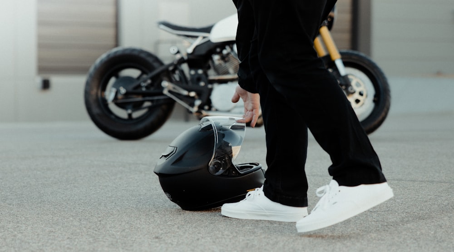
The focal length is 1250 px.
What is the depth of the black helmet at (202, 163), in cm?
322.6
